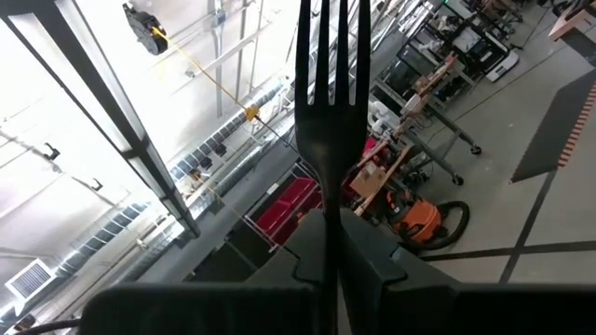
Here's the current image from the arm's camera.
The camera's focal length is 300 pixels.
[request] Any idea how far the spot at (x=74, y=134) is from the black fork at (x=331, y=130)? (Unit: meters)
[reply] Around 3.104m.
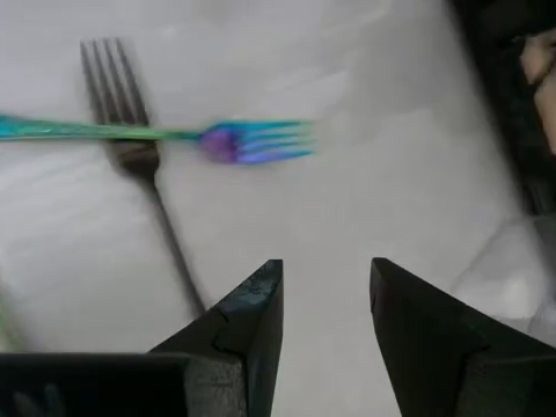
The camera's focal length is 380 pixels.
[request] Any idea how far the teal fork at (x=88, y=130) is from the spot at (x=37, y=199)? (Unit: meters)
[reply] Around 0.041m.
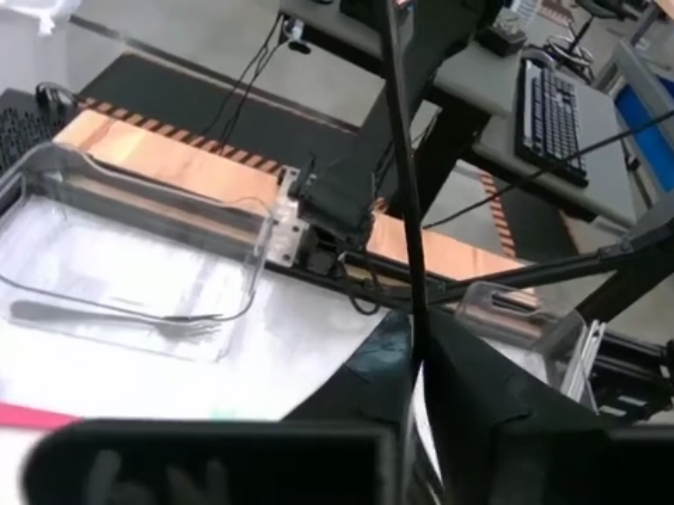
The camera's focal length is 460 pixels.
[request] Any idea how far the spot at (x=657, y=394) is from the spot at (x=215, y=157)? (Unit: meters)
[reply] Around 0.781m.
